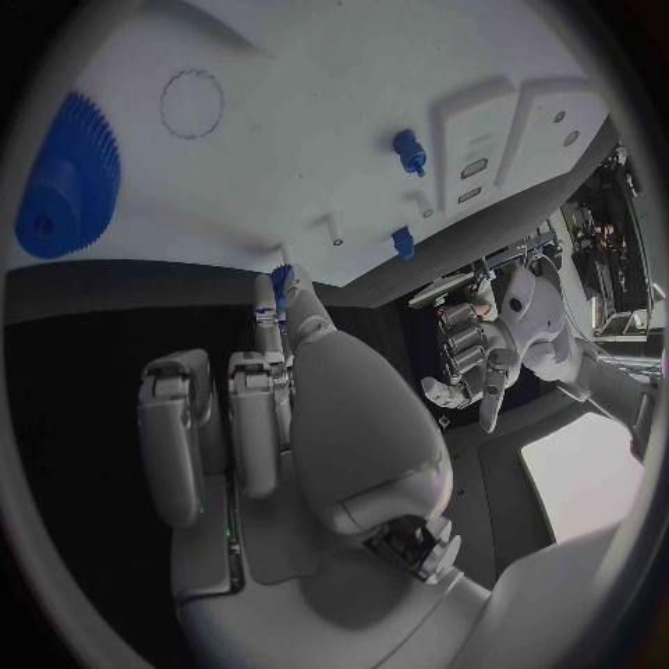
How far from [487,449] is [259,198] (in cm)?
305.5

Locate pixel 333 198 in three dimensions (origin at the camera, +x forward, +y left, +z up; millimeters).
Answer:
(110, -3, 71)

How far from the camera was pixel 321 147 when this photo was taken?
0.073 m

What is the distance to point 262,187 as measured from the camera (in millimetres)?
83

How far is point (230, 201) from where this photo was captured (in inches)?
3.20

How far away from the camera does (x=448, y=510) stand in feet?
4.682

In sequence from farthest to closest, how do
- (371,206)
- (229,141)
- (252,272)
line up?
(252,272), (371,206), (229,141)

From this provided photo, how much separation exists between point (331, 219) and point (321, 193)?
0.98 inches

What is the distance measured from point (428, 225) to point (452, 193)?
6.6 centimetres

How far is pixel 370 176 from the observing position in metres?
0.100

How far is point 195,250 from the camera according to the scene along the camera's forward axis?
0.099 metres

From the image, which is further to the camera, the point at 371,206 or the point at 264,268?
the point at 264,268

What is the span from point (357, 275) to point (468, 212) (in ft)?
0.549

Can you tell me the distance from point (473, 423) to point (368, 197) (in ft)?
12.206

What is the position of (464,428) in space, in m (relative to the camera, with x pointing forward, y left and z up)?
(2.570, -2.323, -1.295)

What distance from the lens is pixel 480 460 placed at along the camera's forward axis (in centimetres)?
174.1

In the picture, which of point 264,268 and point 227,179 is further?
point 264,268

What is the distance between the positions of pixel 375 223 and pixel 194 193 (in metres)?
0.141

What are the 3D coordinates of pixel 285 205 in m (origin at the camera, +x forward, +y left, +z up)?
(0.101, 0.027, 0.062)

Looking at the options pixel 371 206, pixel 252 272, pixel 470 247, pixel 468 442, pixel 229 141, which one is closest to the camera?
pixel 229 141

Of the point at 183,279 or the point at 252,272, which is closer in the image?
the point at 183,279

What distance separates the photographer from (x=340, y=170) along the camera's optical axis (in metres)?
0.090

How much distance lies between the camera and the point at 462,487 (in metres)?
1.592
